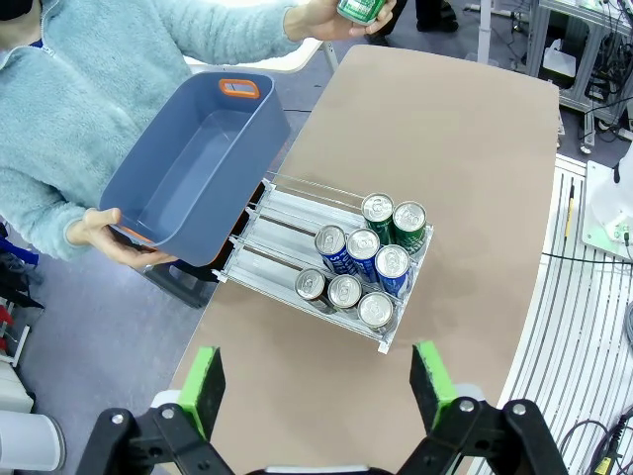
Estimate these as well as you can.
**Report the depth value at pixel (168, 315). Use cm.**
Roughly 176.4 cm from the viewpoint.

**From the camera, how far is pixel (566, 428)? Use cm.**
Maybe 54.7 cm.

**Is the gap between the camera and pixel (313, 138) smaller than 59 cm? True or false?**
False

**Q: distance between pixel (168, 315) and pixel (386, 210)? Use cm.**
approx 158.3 cm

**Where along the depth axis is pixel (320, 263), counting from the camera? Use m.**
Depth: 0.686 m.

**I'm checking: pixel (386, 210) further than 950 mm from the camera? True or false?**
False

